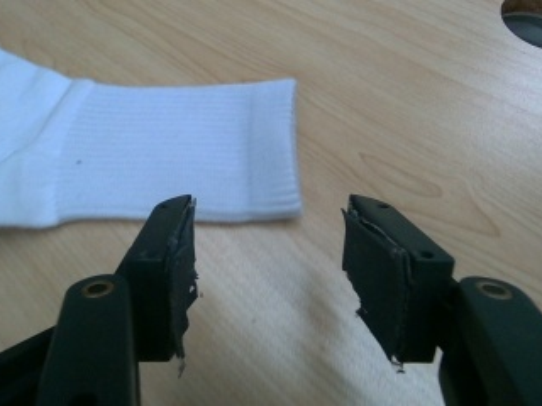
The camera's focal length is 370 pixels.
Question: Estimate the extra distance from the camera to the point at column 11, row 115 compared with the point at column 173, row 340. Roughly is fine.
Answer: 9 cm

Question: Estimate, in the real 3D scene, the distance from the point at column 331, row 170 to the point at column 298, row 373. Roughly is fine.
Answer: 8 cm

Question: What is the depth value of the point at column 331, row 170? Roughly is fine.
Answer: 16 cm

